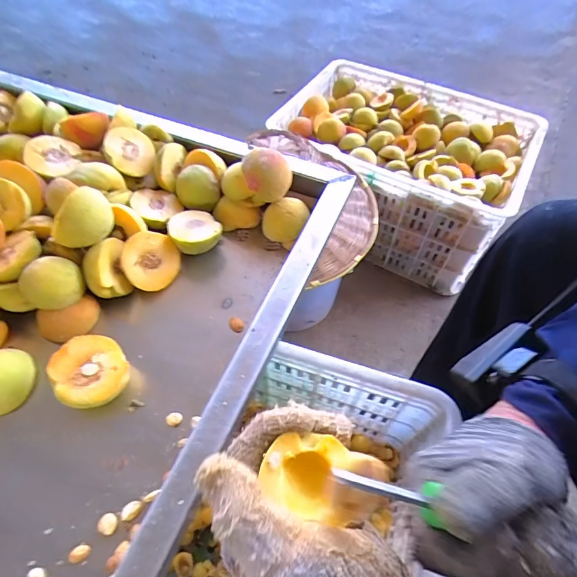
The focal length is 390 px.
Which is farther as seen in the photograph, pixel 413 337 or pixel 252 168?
pixel 413 337

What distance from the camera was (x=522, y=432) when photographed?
24.6cm

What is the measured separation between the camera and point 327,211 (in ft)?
1.432

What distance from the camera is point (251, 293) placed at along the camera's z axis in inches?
17.11

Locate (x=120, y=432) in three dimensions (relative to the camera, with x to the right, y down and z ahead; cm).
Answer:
(-15.0, 12.8, 34.6)

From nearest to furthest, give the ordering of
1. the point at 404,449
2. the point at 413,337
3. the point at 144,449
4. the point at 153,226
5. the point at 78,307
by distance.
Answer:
the point at 144,449 → the point at 78,307 → the point at 153,226 → the point at 404,449 → the point at 413,337

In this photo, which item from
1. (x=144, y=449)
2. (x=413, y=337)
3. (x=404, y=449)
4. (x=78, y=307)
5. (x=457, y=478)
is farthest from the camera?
(x=413, y=337)

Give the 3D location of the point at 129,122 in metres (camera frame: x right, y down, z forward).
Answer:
(-0.196, -0.205, 0.479)

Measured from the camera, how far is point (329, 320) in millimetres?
904

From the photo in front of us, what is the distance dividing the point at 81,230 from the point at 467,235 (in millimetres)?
696

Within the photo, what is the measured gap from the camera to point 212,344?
397 millimetres

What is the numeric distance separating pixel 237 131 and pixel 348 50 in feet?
2.782

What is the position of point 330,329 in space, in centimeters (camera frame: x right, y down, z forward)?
(9.6, 9.2, 88.3)

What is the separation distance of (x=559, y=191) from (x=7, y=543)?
4.919 feet

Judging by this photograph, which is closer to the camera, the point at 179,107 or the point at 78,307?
the point at 78,307

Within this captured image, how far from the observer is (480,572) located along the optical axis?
0.657ft

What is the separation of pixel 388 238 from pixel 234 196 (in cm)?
54.0

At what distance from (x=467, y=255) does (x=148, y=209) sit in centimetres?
65.6

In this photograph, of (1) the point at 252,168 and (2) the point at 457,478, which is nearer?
(2) the point at 457,478

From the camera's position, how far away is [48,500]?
31.7cm

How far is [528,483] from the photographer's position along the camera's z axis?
0.691ft

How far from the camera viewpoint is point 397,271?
3.211ft

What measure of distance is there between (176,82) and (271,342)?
1309mm
